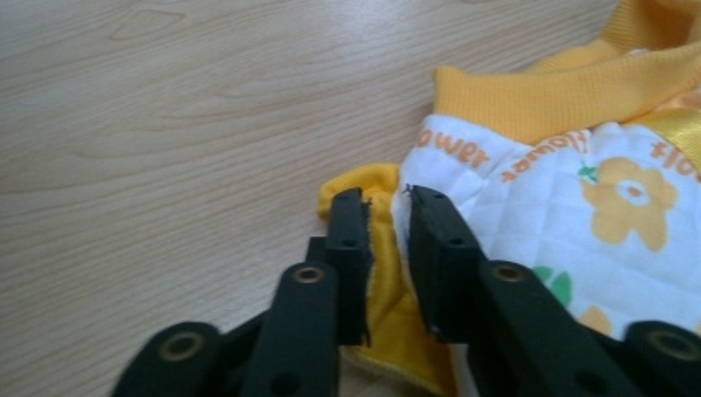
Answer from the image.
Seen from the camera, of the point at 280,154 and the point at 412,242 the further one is the point at 280,154.
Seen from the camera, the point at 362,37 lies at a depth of 15 cm.
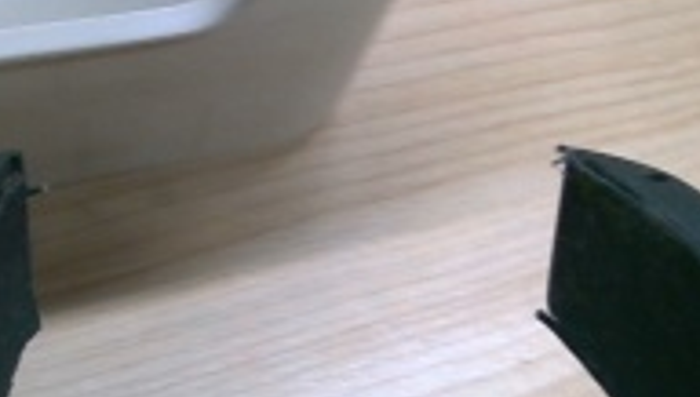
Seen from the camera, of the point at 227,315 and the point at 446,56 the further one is the point at 446,56.
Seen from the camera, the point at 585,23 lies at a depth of 23 cm.
